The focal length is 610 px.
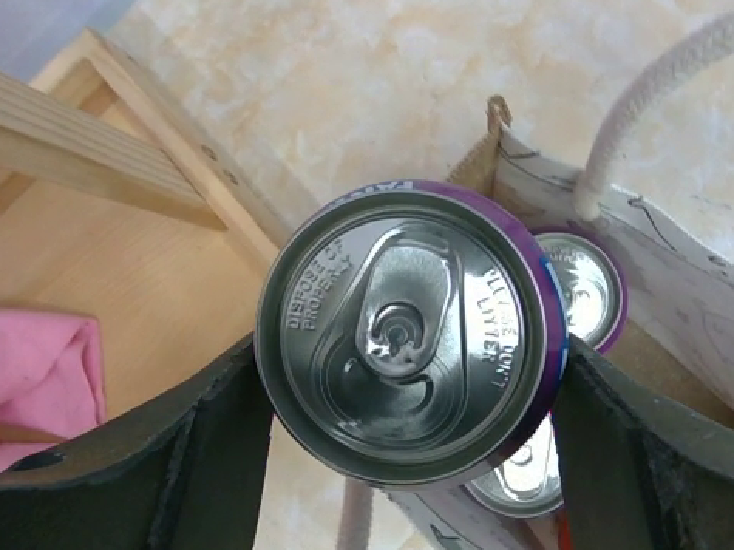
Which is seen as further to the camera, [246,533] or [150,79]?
[150,79]

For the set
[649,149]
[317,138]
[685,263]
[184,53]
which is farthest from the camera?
[184,53]

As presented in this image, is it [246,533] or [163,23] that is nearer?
[246,533]

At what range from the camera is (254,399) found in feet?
0.409

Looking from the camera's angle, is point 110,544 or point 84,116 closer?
point 110,544

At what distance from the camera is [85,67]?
1.262 ft

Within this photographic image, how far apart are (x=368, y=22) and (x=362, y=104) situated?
5.5cm

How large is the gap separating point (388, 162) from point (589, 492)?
0.301 meters

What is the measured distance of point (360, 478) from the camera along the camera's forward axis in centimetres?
11.9

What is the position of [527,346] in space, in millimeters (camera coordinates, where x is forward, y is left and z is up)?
(115, -31, -14)

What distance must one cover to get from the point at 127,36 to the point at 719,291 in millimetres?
409

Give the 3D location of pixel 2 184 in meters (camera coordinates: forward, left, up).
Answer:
(0.419, 0.243, 0.061)

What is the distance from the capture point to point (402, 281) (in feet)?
0.388

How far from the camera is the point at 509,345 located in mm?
115

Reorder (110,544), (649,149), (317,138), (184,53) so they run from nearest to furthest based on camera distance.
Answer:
1. (110,544)
2. (649,149)
3. (317,138)
4. (184,53)

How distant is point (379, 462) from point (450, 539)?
0.413 feet

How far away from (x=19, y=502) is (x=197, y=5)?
0.434 m

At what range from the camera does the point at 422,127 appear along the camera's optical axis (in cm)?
38.3

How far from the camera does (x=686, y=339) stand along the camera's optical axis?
30.9cm

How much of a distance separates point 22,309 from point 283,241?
0.624 ft

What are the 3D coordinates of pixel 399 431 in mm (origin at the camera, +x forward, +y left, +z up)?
(118, -6, -31)

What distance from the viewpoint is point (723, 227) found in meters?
0.338

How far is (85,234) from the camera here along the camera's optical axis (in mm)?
423
